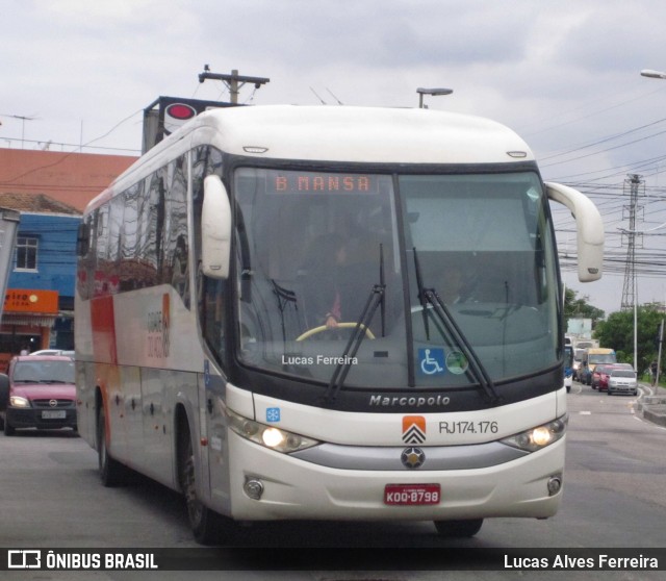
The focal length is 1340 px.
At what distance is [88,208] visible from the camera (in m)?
17.4

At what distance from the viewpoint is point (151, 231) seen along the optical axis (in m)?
12.4

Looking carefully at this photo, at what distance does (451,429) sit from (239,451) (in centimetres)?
141

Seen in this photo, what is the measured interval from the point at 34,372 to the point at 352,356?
1838cm

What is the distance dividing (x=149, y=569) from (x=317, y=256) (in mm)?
2454

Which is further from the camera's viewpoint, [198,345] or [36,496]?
[36,496]

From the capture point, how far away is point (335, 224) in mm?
9367

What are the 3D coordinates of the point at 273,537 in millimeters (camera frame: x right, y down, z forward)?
(-486, 2007, 10867)

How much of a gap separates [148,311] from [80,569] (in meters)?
3.57

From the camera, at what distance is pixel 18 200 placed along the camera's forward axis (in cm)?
5597

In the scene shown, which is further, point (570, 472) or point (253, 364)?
point (570, 472)

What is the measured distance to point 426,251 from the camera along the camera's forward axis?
9305 millimetres

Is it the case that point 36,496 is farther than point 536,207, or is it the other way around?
point 36,496

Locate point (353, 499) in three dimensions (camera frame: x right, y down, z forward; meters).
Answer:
(0.13, 1.36, 8.70)

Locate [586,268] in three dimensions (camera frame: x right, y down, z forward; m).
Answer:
(1.80, -0.16, 9.48)

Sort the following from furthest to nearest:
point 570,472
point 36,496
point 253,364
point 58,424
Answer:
1. point 58,424
2. point 570,472
3. point 36,496
4. point 253,364

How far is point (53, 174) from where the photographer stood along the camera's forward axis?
6075cm

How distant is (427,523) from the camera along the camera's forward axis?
12.0 m

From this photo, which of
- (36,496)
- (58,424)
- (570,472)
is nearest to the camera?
(36,496)

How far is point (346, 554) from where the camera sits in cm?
998

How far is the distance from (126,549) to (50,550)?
562 millimetres

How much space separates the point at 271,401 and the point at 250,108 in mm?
2482

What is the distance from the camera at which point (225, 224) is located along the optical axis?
29.3ft
